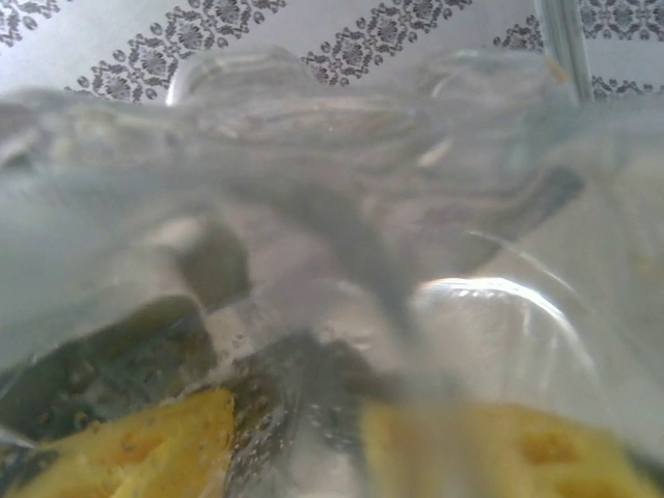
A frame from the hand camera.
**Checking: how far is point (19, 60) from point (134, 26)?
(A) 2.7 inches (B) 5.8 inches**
(B) 5.8 inches

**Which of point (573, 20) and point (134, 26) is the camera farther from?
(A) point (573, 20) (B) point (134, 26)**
(A) point (573, 20)

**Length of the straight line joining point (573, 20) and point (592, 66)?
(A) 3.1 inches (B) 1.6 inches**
(A) 3.1 inches

